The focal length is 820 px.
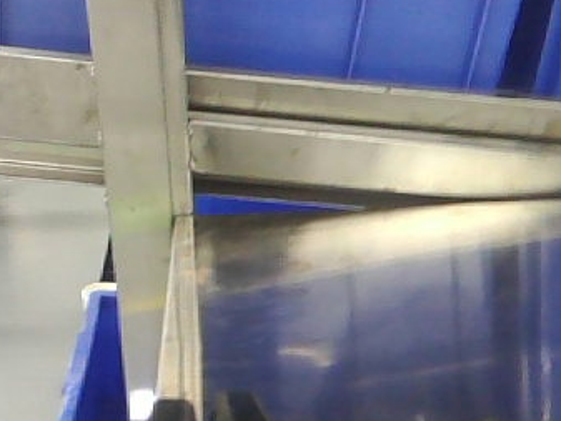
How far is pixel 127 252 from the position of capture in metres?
0.626

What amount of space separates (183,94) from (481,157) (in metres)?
0.234

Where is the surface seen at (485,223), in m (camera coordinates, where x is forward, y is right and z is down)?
(0.614, 0.147, 0.010)

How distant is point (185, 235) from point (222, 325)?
132mm

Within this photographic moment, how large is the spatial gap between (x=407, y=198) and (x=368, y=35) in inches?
5.44

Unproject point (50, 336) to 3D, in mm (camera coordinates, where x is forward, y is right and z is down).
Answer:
(2008, -576, 317)

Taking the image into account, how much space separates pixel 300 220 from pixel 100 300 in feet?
1.806

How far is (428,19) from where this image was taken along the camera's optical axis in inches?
27.05

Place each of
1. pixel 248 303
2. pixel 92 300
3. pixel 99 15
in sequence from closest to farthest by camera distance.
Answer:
pixel 248 303
pixel 99 15
pixel 92 300

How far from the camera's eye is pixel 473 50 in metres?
0.700

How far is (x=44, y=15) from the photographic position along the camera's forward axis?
0.660 m

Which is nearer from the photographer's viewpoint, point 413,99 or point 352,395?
point 352,395

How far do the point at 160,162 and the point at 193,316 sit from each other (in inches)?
6.55

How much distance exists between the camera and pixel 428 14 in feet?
2.250

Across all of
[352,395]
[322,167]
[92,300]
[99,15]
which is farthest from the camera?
[92,300]

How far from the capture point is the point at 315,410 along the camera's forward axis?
39.2 cm

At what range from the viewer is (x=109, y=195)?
60.7 centimetres

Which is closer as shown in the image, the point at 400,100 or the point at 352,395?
the point at 352,395

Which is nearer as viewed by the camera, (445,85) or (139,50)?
(139,50)

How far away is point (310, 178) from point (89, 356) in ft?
1.466

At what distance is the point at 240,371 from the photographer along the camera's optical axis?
1.388ft

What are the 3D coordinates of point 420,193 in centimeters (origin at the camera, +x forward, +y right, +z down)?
(65.2, 10.7, -1.3)

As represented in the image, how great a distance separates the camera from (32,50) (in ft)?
2.043
